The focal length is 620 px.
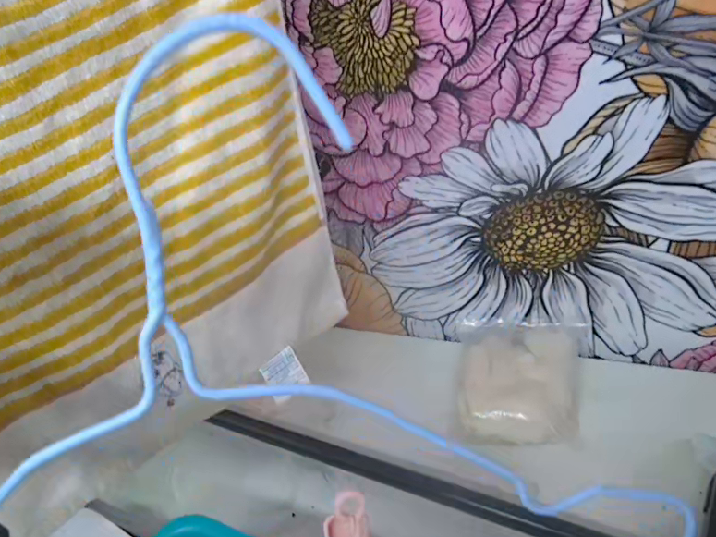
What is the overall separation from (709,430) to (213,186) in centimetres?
46.4

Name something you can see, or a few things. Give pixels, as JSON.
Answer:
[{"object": "blue hanger", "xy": [155, 282]}]

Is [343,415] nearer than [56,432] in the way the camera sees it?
No

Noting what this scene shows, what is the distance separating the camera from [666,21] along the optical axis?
503 millimetres

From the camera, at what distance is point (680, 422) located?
23.05 inches

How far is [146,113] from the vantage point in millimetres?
399

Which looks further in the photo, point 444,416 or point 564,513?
point 444,416

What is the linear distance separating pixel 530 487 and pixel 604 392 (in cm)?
12.9

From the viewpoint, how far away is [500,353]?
0.636 meters

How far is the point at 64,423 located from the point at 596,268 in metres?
0.487

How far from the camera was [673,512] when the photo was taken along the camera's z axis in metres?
0.518

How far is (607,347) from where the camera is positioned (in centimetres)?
66.6

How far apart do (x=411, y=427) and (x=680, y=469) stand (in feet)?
0.731

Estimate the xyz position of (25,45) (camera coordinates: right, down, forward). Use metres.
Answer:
(-0.184, -0.112, 0.338)

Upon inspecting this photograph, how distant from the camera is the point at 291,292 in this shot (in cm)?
50.9

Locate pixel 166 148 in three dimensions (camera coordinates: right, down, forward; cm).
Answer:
(-12.9, -7.2, 41.2)

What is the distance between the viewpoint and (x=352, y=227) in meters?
0.692

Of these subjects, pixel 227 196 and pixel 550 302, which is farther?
pixel 550 302
